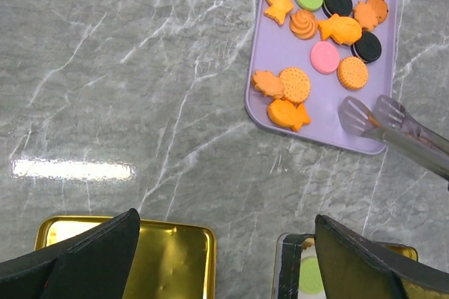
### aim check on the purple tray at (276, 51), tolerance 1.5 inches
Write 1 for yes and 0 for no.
0

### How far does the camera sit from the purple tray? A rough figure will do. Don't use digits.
sixteen inches

